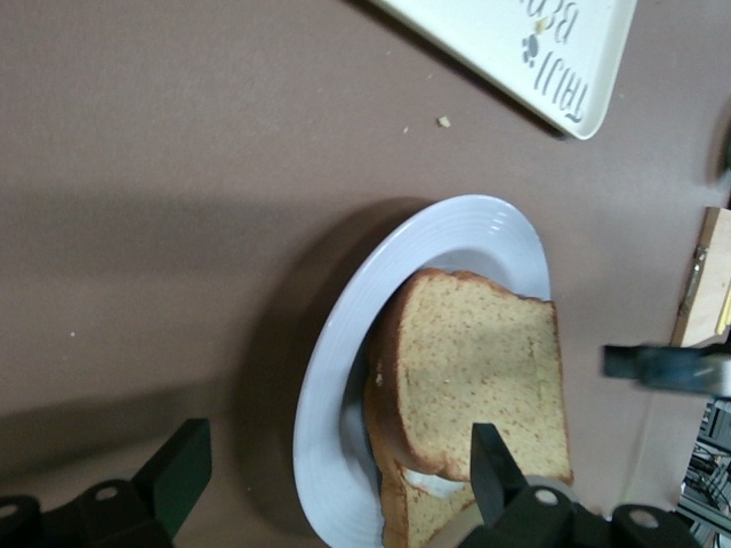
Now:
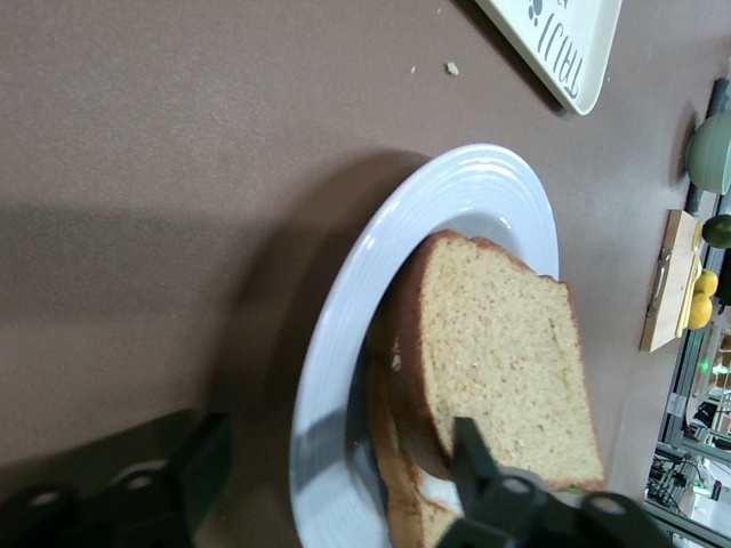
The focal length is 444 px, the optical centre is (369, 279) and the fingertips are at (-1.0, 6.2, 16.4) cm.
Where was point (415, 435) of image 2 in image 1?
[391, 436]
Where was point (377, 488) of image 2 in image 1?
[374, 472]
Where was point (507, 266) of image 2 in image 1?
[488, 294]
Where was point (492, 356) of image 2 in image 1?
[464, 373]
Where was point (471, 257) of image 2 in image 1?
[450, 289]
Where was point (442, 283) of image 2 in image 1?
[421, 315]
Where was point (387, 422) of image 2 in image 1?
[379, 422]
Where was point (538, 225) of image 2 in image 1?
[525, 252]
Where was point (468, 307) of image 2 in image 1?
[444, 333]
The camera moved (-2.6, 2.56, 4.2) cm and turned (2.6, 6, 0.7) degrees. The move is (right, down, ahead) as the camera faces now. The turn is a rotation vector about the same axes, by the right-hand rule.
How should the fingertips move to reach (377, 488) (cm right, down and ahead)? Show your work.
Same point in image 1: (374, 472)
Lens distortion: small
Without the rotation = (374, 472) rotated by (-2.6, -6, -0.7) degrees = (330, 498)
Shift in x = 330 - 377 = -47 px
Pixels from centre = 330 - 369 = -39 px
Depth = (focal length × move right - pixels from centre × move ahead) / shift = (444 × (-2.6) - (-39) × 4.2) / (-47) = (-1154.4 - (-163.8)) / (-47) = -990.6 / (-47) = 21.1 cm
Right of the camera = (x - centre x) × depth / focal length = (377 - 369) × 21.1 / 444 = 0.4 cm
Down from the camera = (y - centre y) × depth / focal length = (488 - 279) × 21.1 / 444 = 9.9 cm
From the fingertips = (right, down, depth) - fingertips = (0.4, 9.9, 21.1) - (-1.0, 6.2, 16.4) = (1.4, 3.7, 4.7) cm
Would closing now pinch that exact spot? no
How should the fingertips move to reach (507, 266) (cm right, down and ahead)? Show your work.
Same point in image 1: (488, 294)
Lens distortion: small
Without the rotation = (488, 294) rotated by (-2.6, -6, -0.7) degrees = (440, 313)
Shift in x = 440 - 507 = -67 px
Pixels from centre = 440 - 369 = 71 px
Depth = (focal length × move right - pixels from centre × move ahead) / shift = (444 × (-2.6) - 71 × 4.2) / (-67) = (-1154.4 - 298.2) / (-67) = -1452.6 / (-67) = 21.7 cm
Right of the camera = (x - centre x) × depth / focal length = (507 - 369) × 21.7 / 444 = 6.7 cm
Down from the camera = (y - centre y) × depth / focal length = (266 - 279) × 21.7 / 444 = -0.6 cm
From the fingertips = (right, down, depth) - fingertips = (6.7, -0.6, 21.7) - (-1.0, 6.2, 16.4) = (7.7, -6.8, 5.3) cm
Would closing now pinch that exact spot? no
